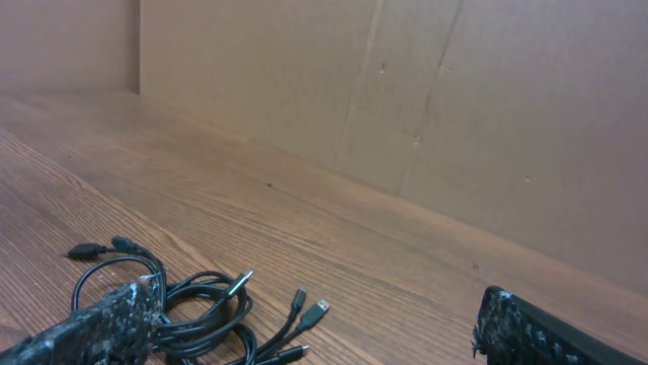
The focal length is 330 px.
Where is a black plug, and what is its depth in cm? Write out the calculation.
Location: (84, 251)
Endpoints: (68, 251), (105, 251)
Size in pixels = 105 - 68 = 37 px
True size ≈ 3.8 cm
Depth = focal length × true size / size in pixels = 330 × 3.8 / 37 = 33.9 cm
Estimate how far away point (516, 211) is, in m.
0.56
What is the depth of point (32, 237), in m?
0.36
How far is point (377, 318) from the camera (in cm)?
34.9
